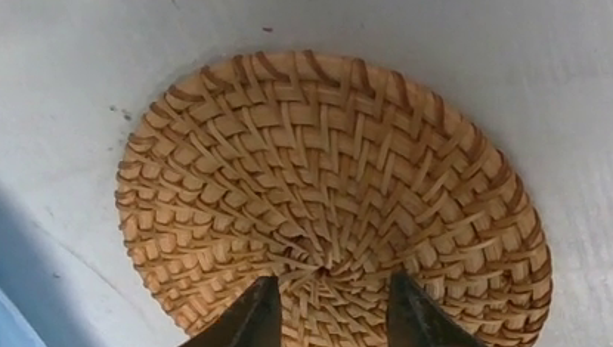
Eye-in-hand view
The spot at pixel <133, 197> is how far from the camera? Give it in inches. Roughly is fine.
6 in
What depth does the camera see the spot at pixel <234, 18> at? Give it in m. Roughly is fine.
0.13 m
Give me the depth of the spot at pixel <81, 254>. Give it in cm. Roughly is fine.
19 cm
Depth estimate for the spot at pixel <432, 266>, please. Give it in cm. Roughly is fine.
14 cm
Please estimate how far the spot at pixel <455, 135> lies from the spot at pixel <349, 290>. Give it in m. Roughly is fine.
0.05 m
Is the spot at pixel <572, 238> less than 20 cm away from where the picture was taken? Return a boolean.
true
